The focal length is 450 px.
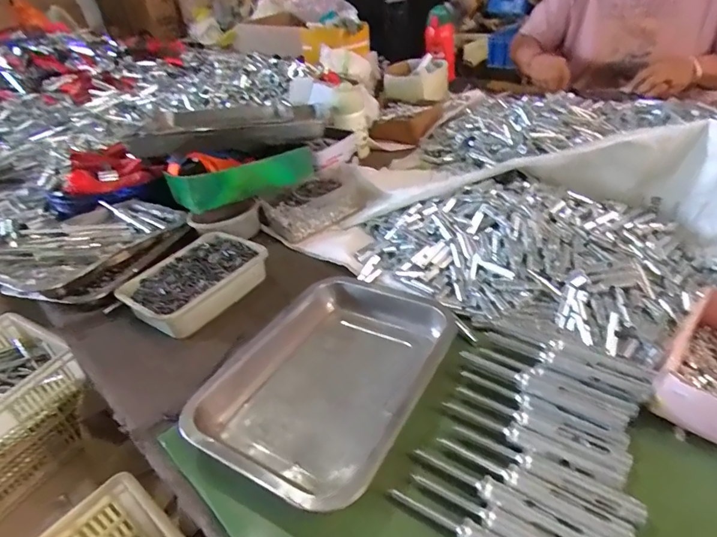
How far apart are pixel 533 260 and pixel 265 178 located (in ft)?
1.571

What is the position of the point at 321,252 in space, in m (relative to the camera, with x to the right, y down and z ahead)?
(-0.056, -0.025, 0.668)

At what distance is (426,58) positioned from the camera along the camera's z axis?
1.196 meters

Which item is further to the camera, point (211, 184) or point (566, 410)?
point (211, 184)

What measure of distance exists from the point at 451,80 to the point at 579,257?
96.5 cm

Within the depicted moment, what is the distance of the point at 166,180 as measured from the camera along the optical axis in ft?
2.625

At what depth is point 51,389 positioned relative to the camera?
1.017m

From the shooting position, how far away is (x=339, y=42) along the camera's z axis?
1.232 metres

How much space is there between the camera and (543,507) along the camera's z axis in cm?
33.5

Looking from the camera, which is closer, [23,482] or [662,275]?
[662,275]

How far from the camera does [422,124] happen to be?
100.6 cm

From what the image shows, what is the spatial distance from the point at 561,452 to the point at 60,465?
1.087 metres

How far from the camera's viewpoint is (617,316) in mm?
464

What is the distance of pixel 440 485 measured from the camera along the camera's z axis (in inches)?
14.26

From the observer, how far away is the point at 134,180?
832 millimetres

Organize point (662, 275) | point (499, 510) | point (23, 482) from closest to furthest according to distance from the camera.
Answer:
point (499, 510) → point (662, 275) → point (23, 482)

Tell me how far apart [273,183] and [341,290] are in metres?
0.337

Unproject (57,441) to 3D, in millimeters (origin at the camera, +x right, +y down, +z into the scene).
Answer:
(-688, 395, 1017)

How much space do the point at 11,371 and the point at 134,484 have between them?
552 millimetres

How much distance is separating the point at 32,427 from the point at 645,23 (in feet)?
5.704

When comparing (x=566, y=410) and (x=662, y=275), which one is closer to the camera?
(x=566, y=410)

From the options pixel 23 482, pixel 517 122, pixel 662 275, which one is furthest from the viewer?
pixel 23 482

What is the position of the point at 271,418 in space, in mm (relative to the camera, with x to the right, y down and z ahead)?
(-87, 150, 446)
